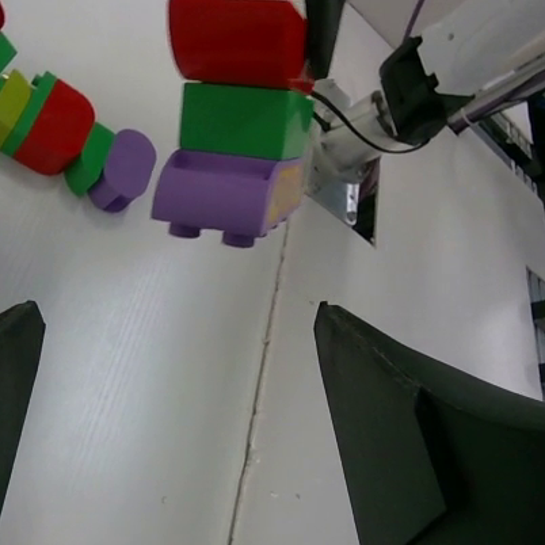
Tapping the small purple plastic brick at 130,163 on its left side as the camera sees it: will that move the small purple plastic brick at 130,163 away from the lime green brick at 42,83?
yes
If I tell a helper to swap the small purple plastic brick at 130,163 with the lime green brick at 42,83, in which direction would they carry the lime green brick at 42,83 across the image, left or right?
right
